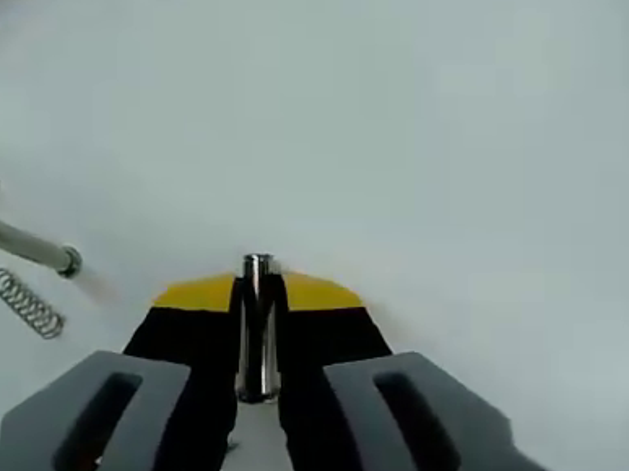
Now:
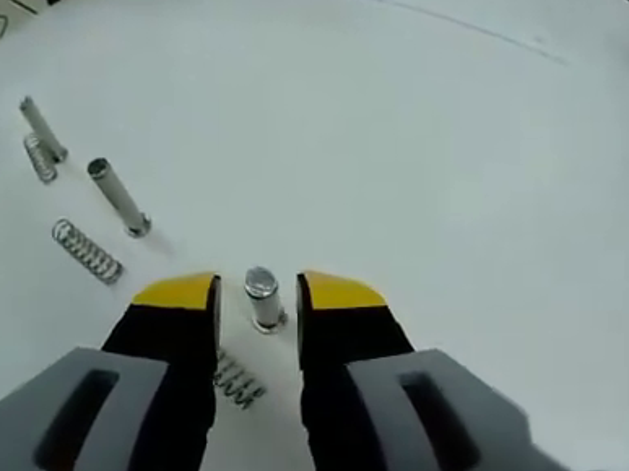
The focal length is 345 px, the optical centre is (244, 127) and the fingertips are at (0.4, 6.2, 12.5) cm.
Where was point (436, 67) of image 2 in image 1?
out of view
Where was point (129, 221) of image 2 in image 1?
[57, 264]
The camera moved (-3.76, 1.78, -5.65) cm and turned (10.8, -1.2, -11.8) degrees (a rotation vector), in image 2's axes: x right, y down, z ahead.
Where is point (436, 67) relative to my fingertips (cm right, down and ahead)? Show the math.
Match in image 1: out of view, so can't triangulate
Estimated depth ≈ 27.6 cm
Right of the camera ≈ 17.4 cm
Down from the camera ≈ -5.5 cm
Offset = (right, down, depth) - fingertips = (17.4, -5.5, 27.6) - (0.4, 6.2, 12.5) = (17.0, -11.7, 15.1) cm
If I closed now, would that point be between the fingertips? no
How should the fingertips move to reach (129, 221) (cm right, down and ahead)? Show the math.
Match in image 1: (57, 264)
Lens distortion: too large to triangulate
Estimated depth ≈ 18.4 cm
Right of the camera ≈ -6.6 cm
Down from the camera ≈ 5.4 cm
Offset = (right, down, depth) - fingertips = (-6.6, 5.4, 18.4) - (0.4, 6.2, 12.5) = (-7.0, -0.8, 5.9) cm
If I closed now, would that point be between the fingertips? no
